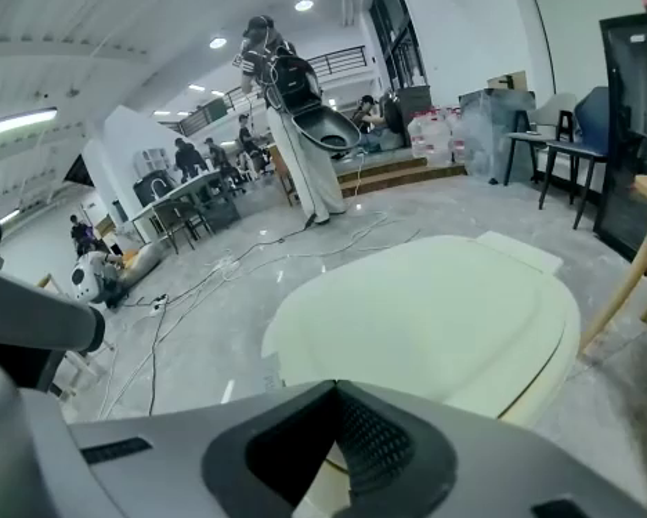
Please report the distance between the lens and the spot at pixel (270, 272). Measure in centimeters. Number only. 120.4
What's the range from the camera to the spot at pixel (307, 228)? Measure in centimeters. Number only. 165.5
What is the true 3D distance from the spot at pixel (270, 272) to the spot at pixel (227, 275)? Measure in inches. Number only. 15.2
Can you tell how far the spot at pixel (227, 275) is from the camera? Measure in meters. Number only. 1.372
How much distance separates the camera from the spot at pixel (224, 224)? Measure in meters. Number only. 2.972
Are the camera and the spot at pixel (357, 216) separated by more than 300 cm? No
